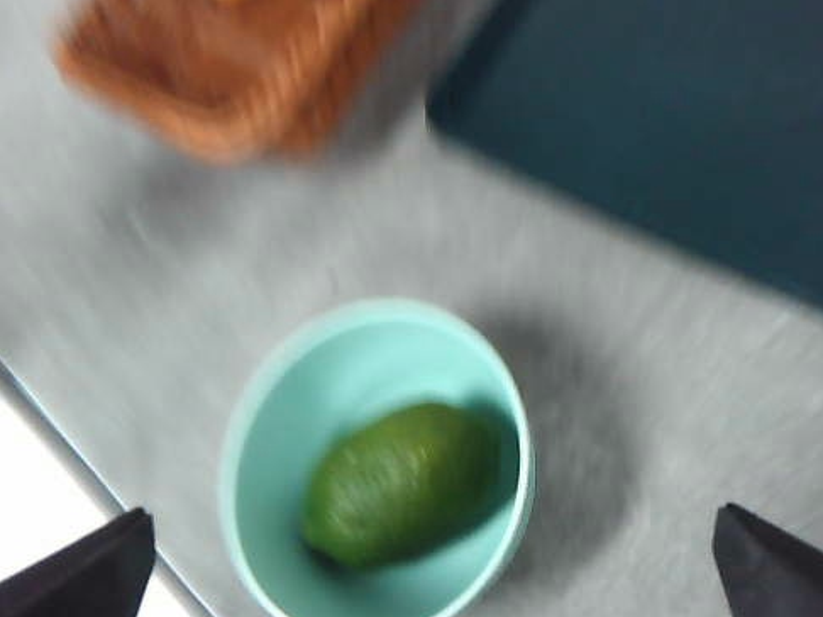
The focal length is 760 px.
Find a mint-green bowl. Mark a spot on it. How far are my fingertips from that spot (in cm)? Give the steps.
Where the fingertips would meet: at (439, 530), depth: about 12.3 cm
Mint-green bowl: at (370, 358), depth: about 30.9 cm
Forward = object depth - fingertip depth = 30.9 - 12.3 = 18.6 cm
Right of the fingertips: about -2.7 cm
Down from the fingertips: about -2.5 cm
Total distance = sqrt(forward^2 + right^2 + down^2) = sqrt(18.6^2 + (-2.7)^2 + (-2.5)^2) = 19.0 cm
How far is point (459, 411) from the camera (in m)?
0.282
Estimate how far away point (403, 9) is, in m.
0.395
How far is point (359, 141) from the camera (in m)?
0.396
